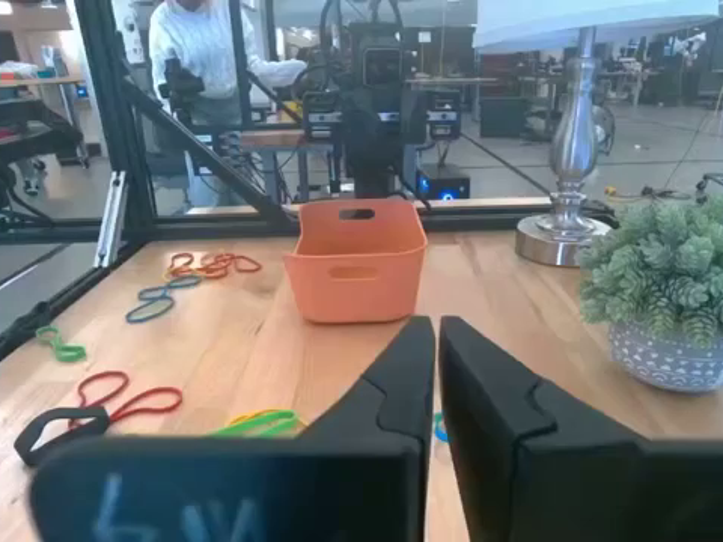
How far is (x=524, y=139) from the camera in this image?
4.052 m

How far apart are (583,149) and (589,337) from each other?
26.3 centimetres

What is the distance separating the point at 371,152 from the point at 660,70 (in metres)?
4.876

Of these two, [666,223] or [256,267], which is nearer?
[666,223]

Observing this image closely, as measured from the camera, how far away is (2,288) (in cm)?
62.8

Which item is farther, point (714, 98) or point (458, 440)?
point (714, 98)

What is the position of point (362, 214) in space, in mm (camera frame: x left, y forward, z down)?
(-2, 654, -75)

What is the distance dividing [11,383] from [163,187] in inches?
18.79

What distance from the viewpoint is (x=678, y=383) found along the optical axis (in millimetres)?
356

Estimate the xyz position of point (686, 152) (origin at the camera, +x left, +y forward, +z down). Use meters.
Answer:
(-2.896, 4.195, -1.056)

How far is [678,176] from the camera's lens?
164.99 inches

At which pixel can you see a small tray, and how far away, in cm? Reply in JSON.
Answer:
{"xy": [356, 264], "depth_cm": 45.4}

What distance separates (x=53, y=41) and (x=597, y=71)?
14.518 ft

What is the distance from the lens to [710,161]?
4090 millimetres

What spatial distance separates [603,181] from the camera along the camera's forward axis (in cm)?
429.3

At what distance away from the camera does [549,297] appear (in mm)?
543

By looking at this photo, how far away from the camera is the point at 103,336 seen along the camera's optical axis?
1.633 feet

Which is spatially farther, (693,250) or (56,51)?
(56,51)
